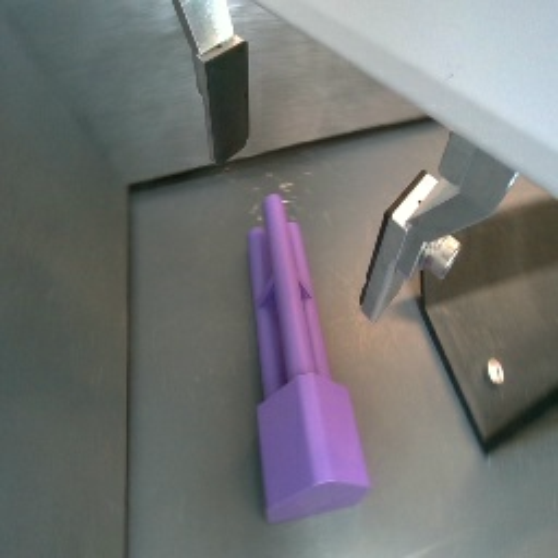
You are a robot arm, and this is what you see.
<question>Which has the larger distance to the camera, the point at [452, 83] or the point at [229, 334]? Reply in plain English.</question>
<answer>Seen from the camera, of the point at [452, 83] and the point at [229, 334] the further one is the point at [229, 334].</answer>
<question>Determine the additional camera distance of the point at [103, 532] over the point at [439, 195]. In cm, please. Reply in plain English.</question>
<answer>The distance from the camera to the point at [103, 532] exceeds that to the point at [439, 195] by 7.4 centimetres.</answer>
<question>Tell me the distance from the viewpoint to the point at [35, 118]. In cm, please. Reply in plain English.</question>
<answer>The camera is separated from the point at [35, 118] by 24.4 centimetres.</answer>
